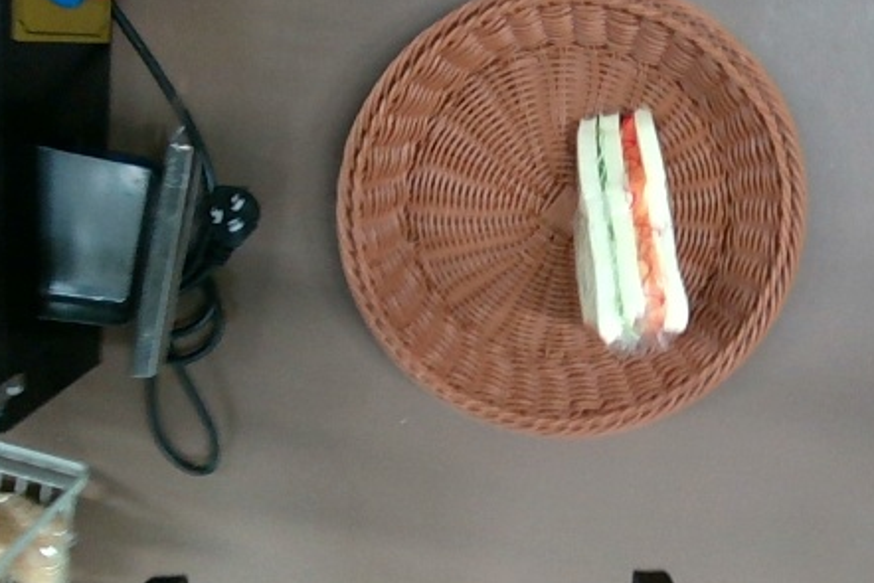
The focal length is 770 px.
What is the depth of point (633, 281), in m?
0.431
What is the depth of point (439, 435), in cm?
58.6
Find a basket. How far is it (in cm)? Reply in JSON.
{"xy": [459, 159], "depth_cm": 51.1}
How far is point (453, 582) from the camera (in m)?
0.625
